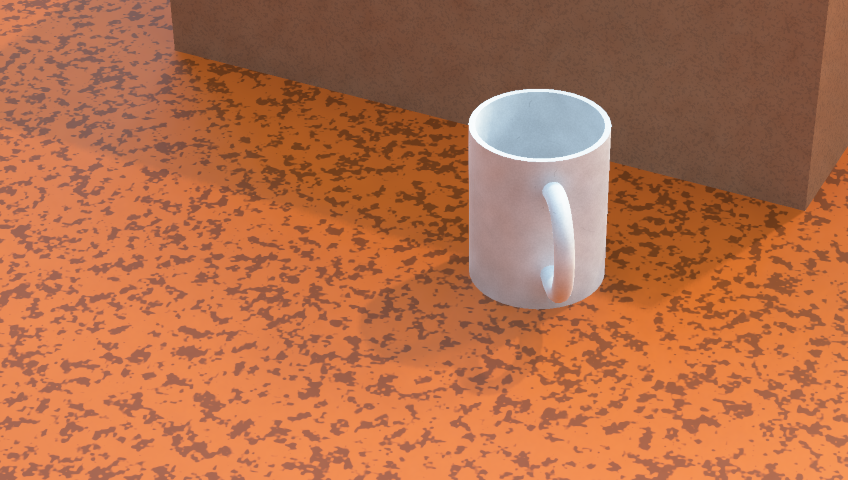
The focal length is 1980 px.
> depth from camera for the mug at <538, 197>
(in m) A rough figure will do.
Roughly 0.95 meters from the viewpoint.
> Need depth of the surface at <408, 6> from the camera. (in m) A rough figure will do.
The depth is 1.11 meters.
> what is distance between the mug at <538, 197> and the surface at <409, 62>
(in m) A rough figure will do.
roughly 0.21 meters
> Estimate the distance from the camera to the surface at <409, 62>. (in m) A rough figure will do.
The camera is 1.13 meters from the surface at <409, 62>.
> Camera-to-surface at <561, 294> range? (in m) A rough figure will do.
That's 0.94 meters.
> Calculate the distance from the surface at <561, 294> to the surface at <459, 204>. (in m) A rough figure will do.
0.14 meters
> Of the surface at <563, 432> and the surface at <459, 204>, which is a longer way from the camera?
The surface at <459, 204> is more distant.
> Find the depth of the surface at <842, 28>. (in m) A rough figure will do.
Depth: 1.02 meters.
